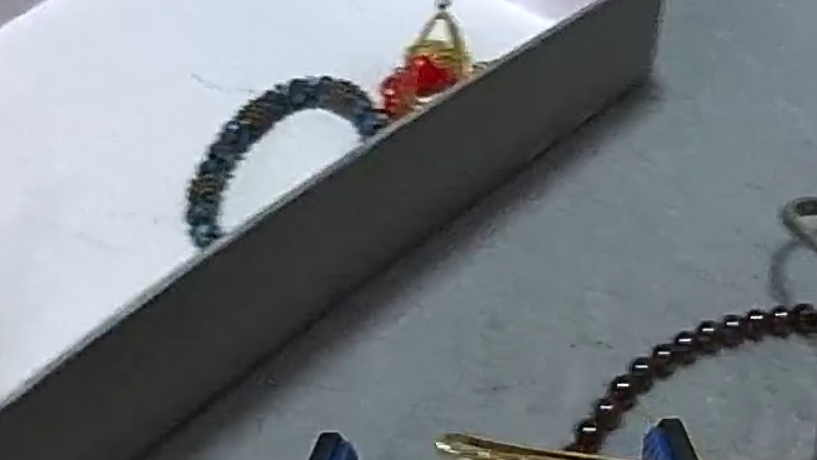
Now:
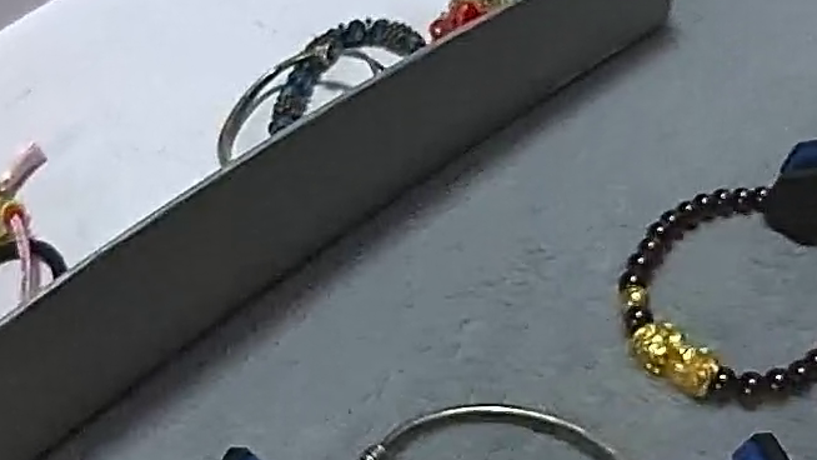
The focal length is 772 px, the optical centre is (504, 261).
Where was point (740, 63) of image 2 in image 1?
[733, 126]
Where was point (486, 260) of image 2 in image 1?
[441, 384]
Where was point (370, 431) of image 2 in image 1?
out of view
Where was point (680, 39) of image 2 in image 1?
[666, 97]
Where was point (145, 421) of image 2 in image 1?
out of view
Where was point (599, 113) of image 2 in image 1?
[573, 193]
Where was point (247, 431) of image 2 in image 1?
out of view
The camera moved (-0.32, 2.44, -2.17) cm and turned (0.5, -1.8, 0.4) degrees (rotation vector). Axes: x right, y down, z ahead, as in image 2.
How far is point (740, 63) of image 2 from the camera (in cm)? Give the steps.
Match in image 1: (733, 126)
Lens distortion: too large to triangulate
Estimated depth ≈ 21.6 cm
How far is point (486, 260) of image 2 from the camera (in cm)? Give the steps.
Match in image 1: (441, 384)
Lens distortion: small
Without the rotation = (441, 384) rotated by (-0.5, 1.8, -0.4) degrees = (466, 391)
Disparity in y = 391 - 260 = 131 px
Pixels from centre = 391 - 261 = 130 px
Depth = (focal length * move down - pixels from centre * move ahead) / disparity = (772 * 2.44 - 130 * (-2.17)) / 131 = (1883.68 - (-282.1)) / 131 = 2165.78 / 131 = 16.5 cm
